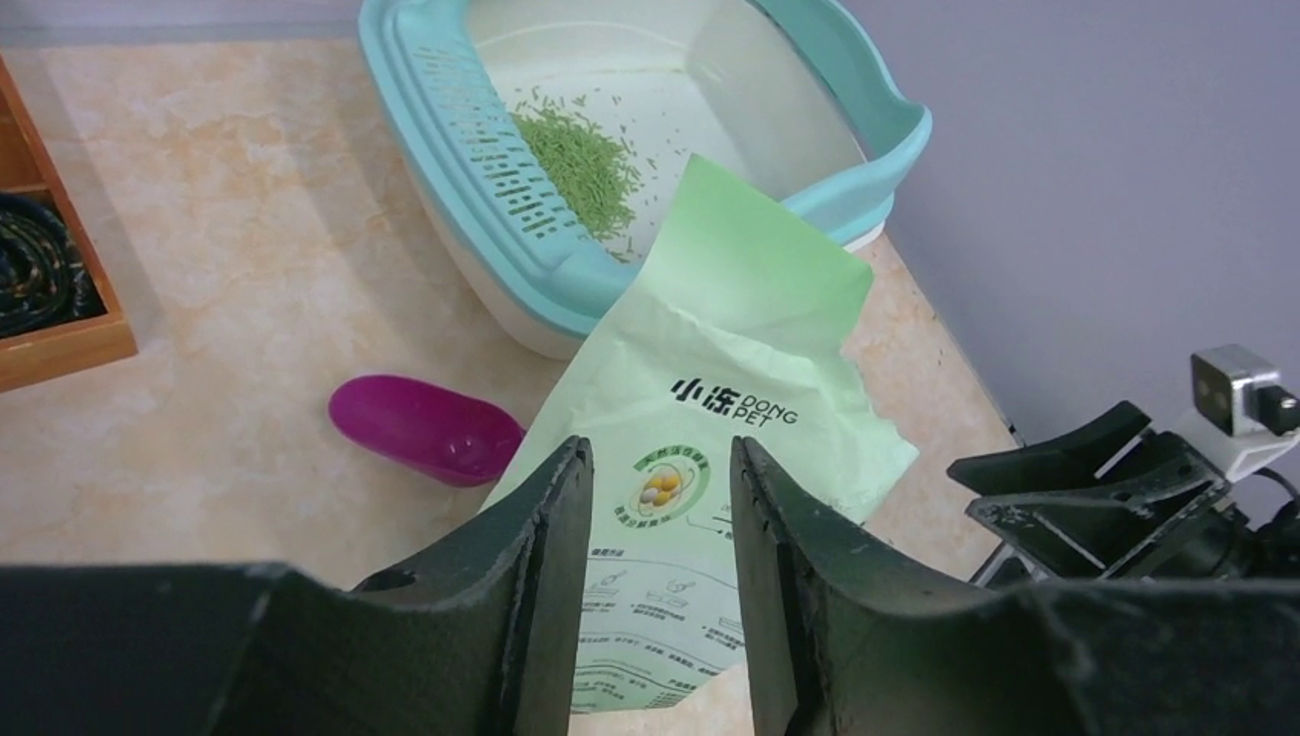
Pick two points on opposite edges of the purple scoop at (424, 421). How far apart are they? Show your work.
Physical size ≈ 5.6 cm
Opposite edges: (406, 464), (440, 387)
Size in pixels = √((440 − 406)² + (464 − 387)²) = 84 px
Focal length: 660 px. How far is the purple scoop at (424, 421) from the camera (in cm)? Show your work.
Depth = focal length × physical size ÷ size in pixels = 660 × 5.6 ÷ 84 = 44.0 cm
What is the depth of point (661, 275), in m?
0.23
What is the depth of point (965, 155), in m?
0.81
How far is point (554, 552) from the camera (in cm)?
9.3
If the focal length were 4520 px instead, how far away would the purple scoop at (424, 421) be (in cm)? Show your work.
Depth = focal length × physical size ÷ size in pixels = 4520 × 5.6 ÷ 84 = 301.3 cm
